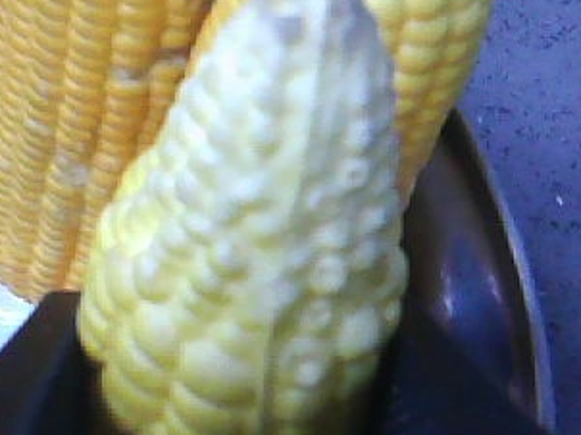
From where the camera stands, is the spot at pixel (470, 99) or the spot at pixel (254, 106) closer? Answer in JSON.
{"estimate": "spot at pixel (254, 106)"}
i need the depth for the spot at pixel (491, 104)
Use millimeters. Answer in JSON.
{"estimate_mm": 338}
Determine whether the spot at pixel (54, 297) is positioned at a distance of less than 210 mm from the camera. Answer in JSON.
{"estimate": true}
Is the spot at pixel (516, 41) nearer to the camera than the spot at pixel (156, 160), or the other way round? Answer in JSON.
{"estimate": "spot at pixel (156, 160)"}
